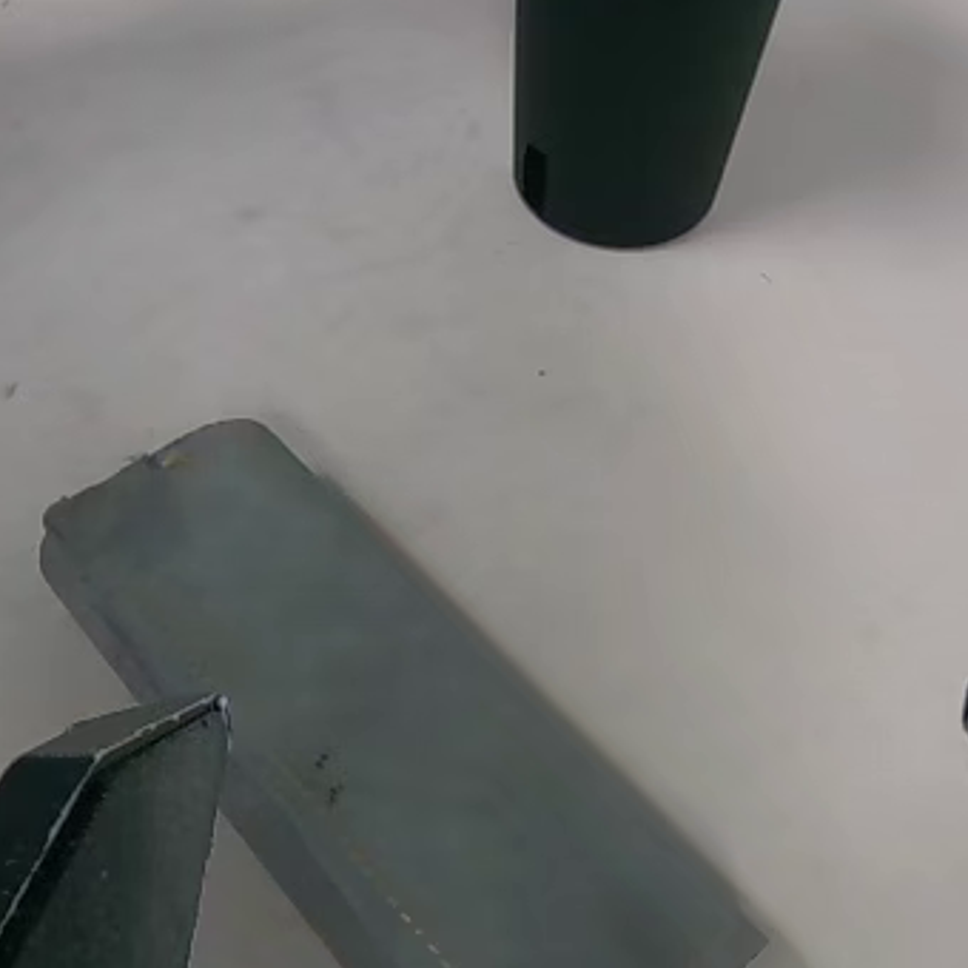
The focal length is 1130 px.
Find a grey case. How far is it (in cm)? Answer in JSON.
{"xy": [525, 921], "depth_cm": 17.9}
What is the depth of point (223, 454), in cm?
22.7
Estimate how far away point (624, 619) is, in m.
0.233
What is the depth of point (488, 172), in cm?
30.2
